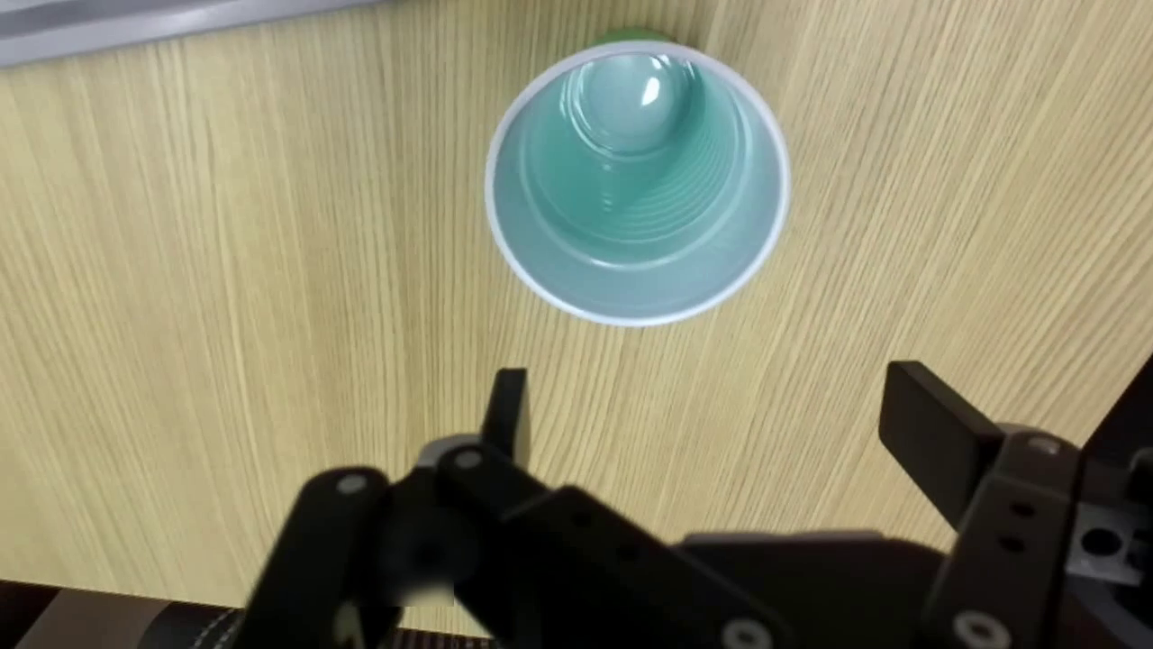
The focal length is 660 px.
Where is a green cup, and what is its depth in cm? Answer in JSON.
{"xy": [638, 165], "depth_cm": 30.9}
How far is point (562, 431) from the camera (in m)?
0.42
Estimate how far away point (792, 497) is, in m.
0.44
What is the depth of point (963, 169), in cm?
30.9
